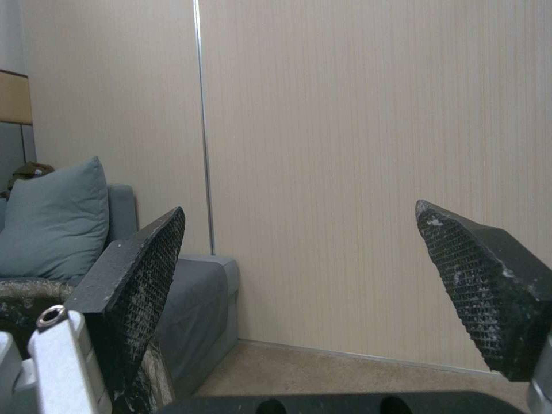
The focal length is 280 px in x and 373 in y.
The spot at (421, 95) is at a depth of 88 centimeters.
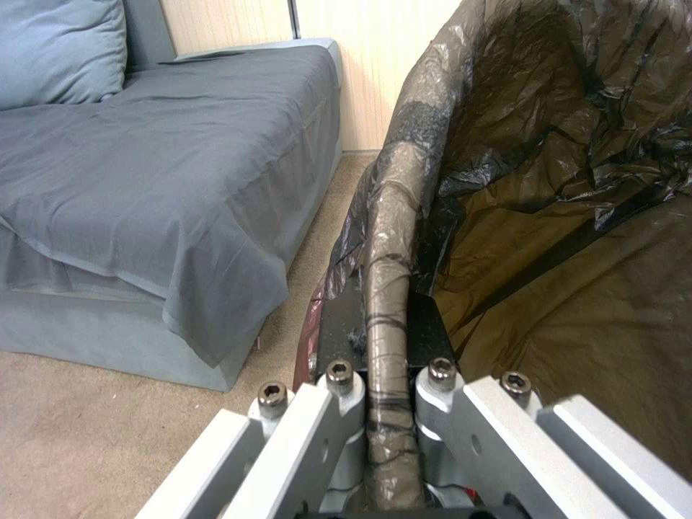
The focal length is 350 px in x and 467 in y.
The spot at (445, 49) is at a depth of 14 centimeters.
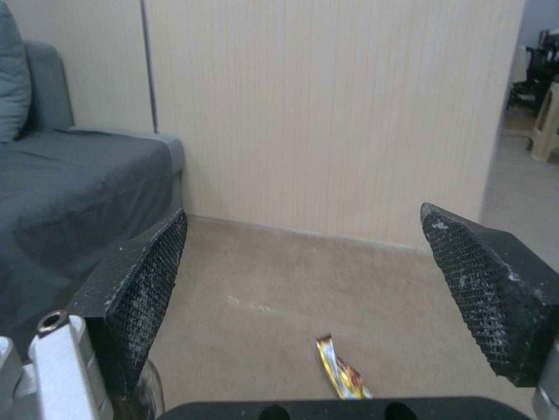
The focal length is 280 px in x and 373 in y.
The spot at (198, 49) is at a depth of 111 centimeters.
